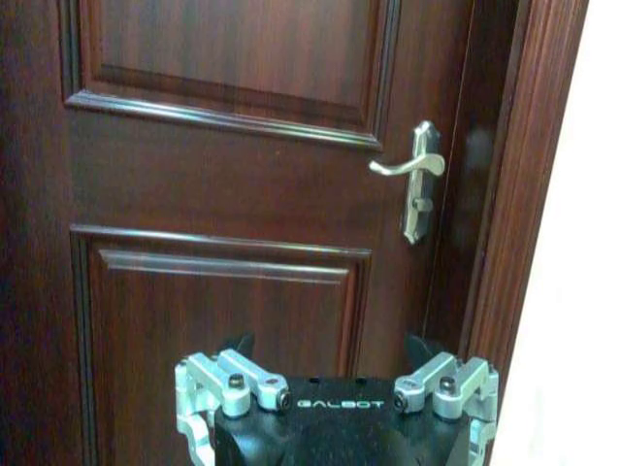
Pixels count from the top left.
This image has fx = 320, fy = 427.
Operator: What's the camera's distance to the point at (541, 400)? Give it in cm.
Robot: 51 cm
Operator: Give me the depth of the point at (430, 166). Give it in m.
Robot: 0.46 m
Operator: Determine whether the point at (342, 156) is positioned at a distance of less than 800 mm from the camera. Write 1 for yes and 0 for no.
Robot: 1
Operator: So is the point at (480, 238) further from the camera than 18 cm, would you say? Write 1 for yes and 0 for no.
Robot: 1
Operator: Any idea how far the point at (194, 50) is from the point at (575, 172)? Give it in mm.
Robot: 548 mm
